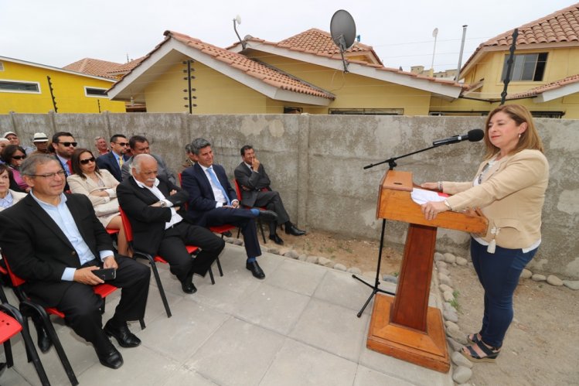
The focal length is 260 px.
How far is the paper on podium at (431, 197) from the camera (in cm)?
201.4
